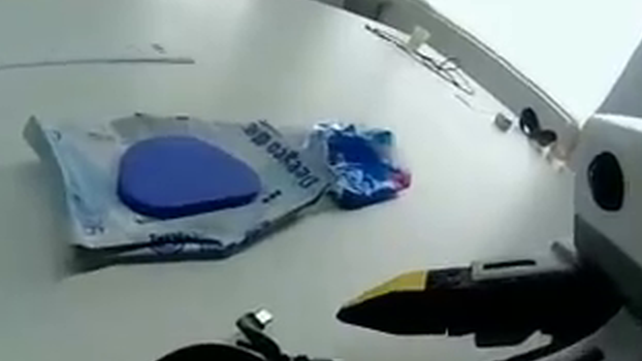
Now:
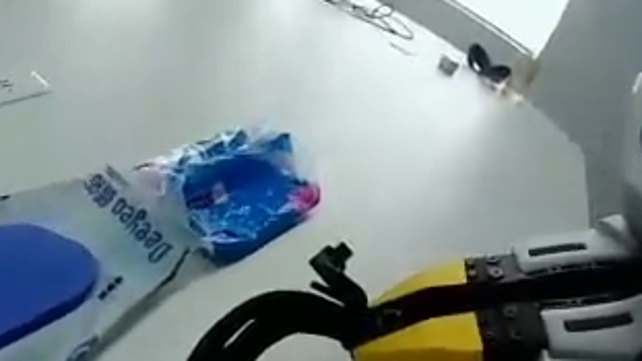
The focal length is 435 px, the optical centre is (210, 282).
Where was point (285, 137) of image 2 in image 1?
[387, 134]
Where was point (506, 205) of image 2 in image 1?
[543, 235]
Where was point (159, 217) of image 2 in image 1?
[307, 159]
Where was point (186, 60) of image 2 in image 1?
[298, 68]
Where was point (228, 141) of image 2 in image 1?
[341, 129]
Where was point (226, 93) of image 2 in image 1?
[331, 99]
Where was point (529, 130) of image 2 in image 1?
[568, 191]
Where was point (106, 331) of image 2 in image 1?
[275, 219]
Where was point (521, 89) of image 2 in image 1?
[563, 156]
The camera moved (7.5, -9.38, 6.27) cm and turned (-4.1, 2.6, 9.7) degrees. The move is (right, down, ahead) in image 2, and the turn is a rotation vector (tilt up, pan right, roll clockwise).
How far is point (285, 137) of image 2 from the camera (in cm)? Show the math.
In image 1: (387, 134)
Lens distortion: too large to triangulate
Depth by eye ≈ 34.6 cm
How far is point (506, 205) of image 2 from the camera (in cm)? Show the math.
In image 1: (543, 235)
Lens distortion: too large to triangulate
Depth by eye ≈ 49.3 cm
